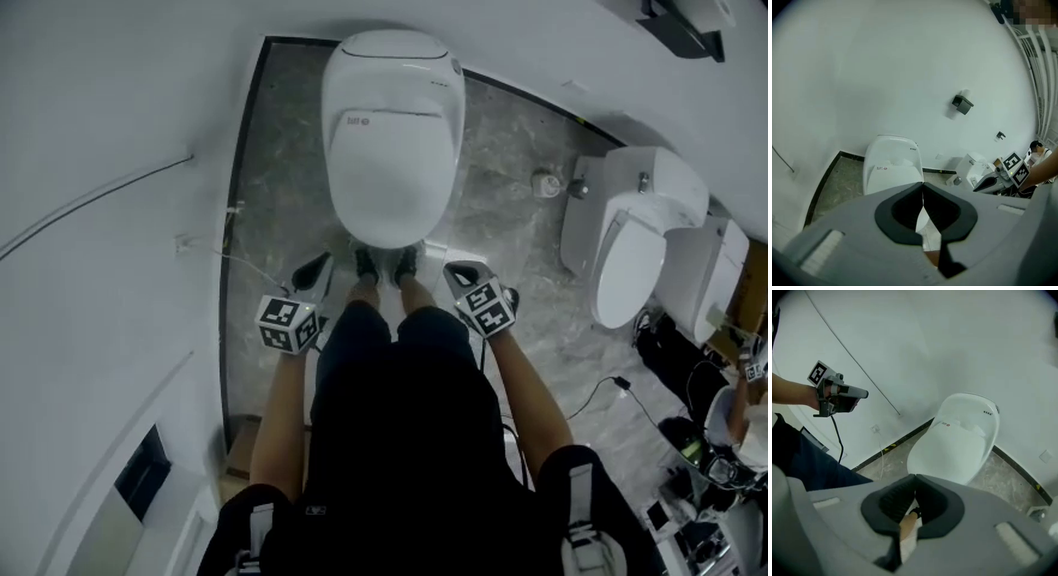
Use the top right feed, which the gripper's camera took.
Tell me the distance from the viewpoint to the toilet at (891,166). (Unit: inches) It's roughly 22.4 in from the lens.
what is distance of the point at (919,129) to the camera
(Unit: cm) It's about 86.3 cm away.
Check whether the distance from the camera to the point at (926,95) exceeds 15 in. yes
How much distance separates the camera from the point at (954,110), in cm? Around 78.2 cm.
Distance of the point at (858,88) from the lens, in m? Approximately 0.572 m.
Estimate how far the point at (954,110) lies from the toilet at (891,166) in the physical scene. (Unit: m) ~0.790 m
